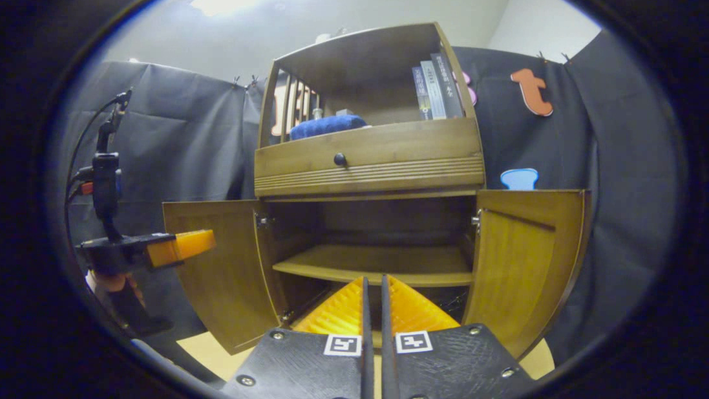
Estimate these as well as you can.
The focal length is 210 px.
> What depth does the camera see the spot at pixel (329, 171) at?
Approx. 40.3 centimetres.
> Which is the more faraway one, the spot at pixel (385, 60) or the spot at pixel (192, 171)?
The spot at pixel (192, 171).
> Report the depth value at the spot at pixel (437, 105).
Approx. 43.0 centimetres.
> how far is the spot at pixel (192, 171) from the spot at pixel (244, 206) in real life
Approx. 53.7 centimetres.
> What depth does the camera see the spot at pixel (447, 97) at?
Approx. 40.8 centimetres.
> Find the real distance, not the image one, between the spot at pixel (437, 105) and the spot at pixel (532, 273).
Approx. 45.9 centimetres.
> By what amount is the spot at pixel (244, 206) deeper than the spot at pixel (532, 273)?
Approx. 31.1 centimetres.
